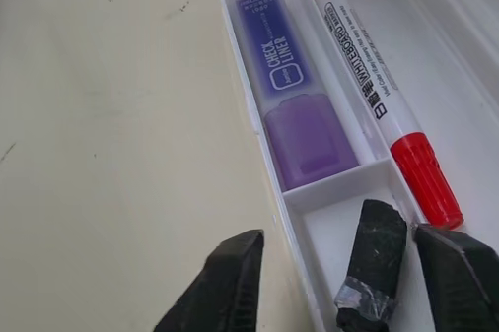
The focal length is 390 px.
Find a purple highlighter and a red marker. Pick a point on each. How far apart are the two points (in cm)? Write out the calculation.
Purple highlighter: pixel (311, 149), depth ~ 13.3 cm
Red marker: pixel (411, 150), depth ~ 12.8 cm
Difference across the image ~ 3.3 cm
Depth difference = 13.3 - 12.8 = 0.5 cm
Total distance = sqrt(difference across the image**2 + depth difference**2) = sqrt(3.3**2 + 0.5**2) = 3.3 cm
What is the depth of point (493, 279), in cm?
6.9
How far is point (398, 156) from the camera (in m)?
0.13
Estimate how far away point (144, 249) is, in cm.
14.1
